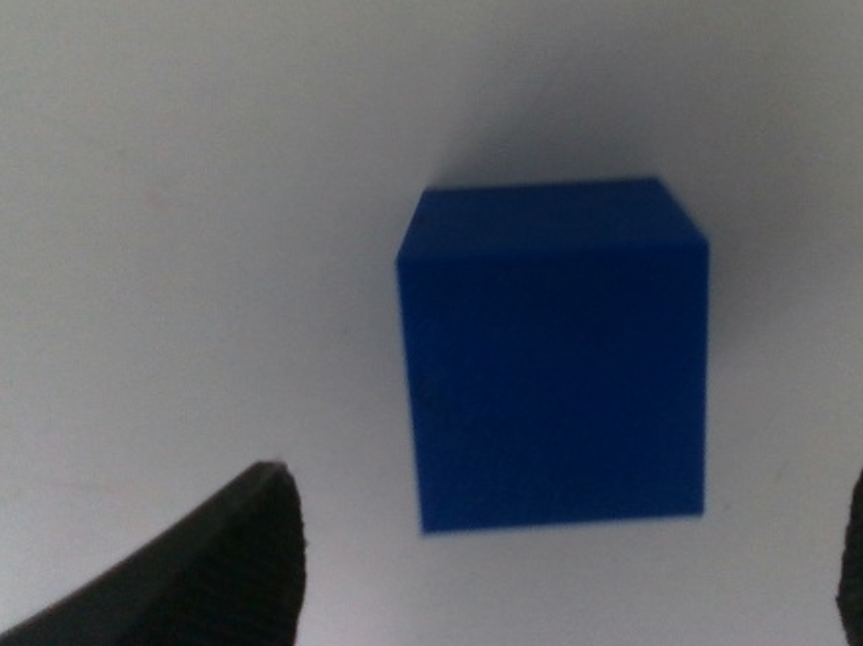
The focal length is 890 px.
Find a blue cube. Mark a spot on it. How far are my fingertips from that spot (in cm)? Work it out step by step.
Where the fingertips would meet: at (570, 536), depth ~ 11.9 cm
Blue cube: at (552, 272), depth ~ 13.8 cm
Ahead = object depth - fingertip depth = 13.8 - 11.9 = 1.9 cm
Right of the fingertips ~ -0.1 cm
Down from the fingertips ~ -3.6 cm
Straight-line distance = sqrt(ahead**2 + right**2 + down**2) = sqrt(1.9**2 + (-0.1)**2 + (-3.6)**2) = 4.1 cm
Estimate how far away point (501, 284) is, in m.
0.138
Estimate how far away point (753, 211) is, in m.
0.185
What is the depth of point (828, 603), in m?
0.215
